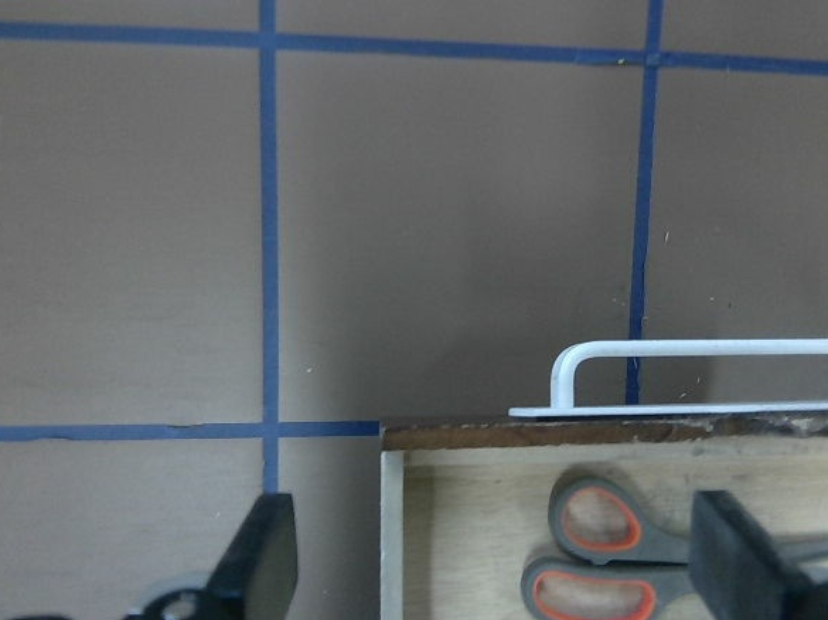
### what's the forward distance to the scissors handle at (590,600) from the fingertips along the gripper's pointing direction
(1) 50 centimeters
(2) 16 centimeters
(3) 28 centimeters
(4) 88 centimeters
2

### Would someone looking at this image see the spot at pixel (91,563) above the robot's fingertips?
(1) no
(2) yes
1

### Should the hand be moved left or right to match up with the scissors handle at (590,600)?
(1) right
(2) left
1

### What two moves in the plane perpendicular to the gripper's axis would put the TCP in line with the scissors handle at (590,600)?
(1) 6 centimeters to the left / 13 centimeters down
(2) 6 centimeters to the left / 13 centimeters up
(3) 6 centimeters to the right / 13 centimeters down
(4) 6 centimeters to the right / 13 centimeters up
3

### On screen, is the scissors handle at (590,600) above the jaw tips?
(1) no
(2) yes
1

